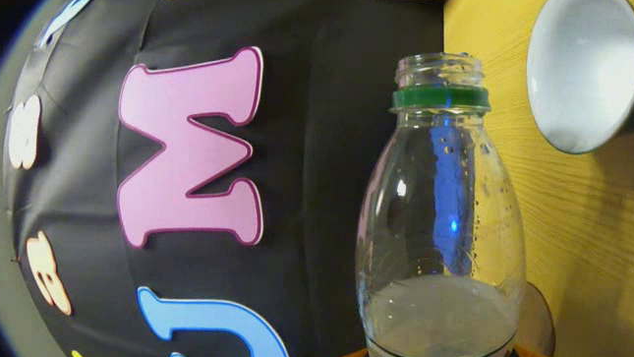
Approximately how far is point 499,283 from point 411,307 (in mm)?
30

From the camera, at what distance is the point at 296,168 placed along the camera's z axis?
1.720ft

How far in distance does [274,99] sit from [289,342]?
1.576 feet

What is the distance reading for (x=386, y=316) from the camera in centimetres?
9.3

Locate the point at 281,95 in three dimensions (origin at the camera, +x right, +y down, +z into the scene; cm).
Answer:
(-6.8, -15.3, 52.1)

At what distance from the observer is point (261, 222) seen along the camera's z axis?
52.0cm

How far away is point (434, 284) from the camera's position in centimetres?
8.4

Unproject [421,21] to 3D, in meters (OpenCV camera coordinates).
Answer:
(0.163, -0.345, 0.520)

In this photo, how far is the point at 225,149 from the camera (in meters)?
0.517

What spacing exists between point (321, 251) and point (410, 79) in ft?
1.535

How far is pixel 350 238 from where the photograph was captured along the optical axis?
0.530 m

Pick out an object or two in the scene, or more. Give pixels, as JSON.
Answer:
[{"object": "teacup", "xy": [588, 69]}]

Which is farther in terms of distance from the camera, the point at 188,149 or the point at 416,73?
the point at 188,149

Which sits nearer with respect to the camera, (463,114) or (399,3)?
(463,114)

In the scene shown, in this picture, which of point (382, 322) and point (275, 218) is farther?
point (275, 218)

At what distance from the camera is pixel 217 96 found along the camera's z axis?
51.6cm

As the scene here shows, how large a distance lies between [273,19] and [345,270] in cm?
52.4

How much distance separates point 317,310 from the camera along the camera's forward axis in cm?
53.0
